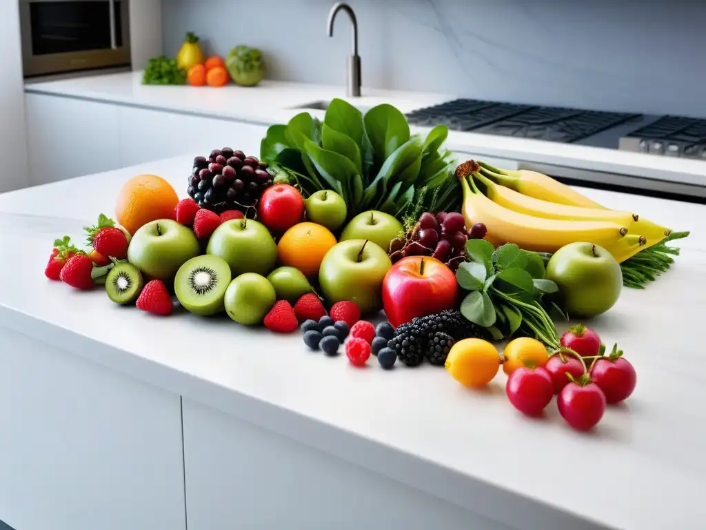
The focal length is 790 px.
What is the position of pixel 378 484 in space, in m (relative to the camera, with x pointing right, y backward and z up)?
(0.03, -0.87, -0.24)

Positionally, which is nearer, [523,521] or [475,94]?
[523,521]

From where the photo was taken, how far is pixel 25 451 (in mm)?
1289

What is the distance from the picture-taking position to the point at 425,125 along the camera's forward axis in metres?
2.66

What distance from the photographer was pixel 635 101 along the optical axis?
9.51 feet

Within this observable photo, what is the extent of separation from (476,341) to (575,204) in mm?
557

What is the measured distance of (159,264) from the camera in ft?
3.75

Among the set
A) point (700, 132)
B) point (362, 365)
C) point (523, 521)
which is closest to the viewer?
point (523, 521)

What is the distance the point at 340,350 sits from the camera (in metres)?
1.03

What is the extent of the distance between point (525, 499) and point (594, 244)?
53 cm

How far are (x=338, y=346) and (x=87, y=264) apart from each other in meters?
0.43

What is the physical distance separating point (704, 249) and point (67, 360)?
1127 millimetres

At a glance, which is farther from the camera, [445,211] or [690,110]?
[690,110]

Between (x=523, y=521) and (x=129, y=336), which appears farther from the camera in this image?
(x=129, y=336)

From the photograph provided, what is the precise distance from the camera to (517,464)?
0.77 metres

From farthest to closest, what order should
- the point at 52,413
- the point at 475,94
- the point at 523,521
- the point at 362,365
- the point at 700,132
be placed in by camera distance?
the point at 475,94
the point at 700,132
the point at 52,413
the point at 362,365
the point at 523,521

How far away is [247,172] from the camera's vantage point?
126 centimetres

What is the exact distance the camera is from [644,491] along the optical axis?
730 mm

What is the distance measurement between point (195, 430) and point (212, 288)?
0.20 meters

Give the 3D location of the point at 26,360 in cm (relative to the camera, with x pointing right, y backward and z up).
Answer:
(-51, -122, -15)

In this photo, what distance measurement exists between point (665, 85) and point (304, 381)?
2353 mm

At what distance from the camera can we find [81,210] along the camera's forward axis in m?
1.62

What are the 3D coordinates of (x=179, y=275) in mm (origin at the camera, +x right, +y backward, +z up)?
(-249, -1132, -14)
